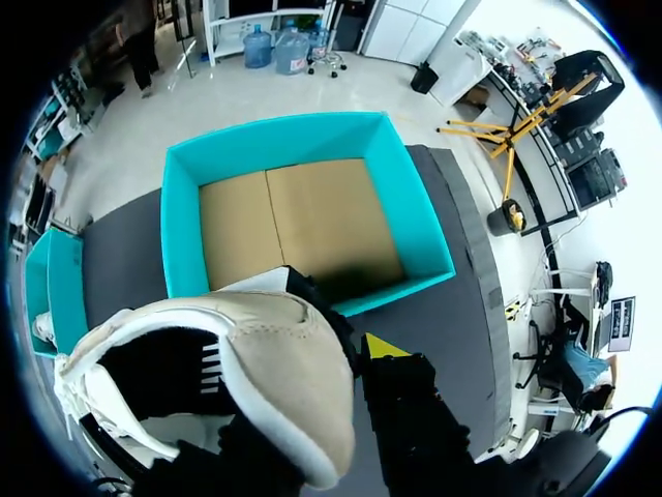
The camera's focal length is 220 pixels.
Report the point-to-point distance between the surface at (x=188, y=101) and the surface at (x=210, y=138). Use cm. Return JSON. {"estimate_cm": 187}
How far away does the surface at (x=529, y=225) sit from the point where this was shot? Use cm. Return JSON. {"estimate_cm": 175}
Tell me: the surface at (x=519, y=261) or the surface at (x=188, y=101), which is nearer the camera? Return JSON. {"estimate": "surface at (x=188, y=101)"}
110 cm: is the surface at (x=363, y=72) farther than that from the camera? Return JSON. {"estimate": true}
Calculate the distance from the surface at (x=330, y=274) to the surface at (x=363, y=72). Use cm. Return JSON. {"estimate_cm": 229}
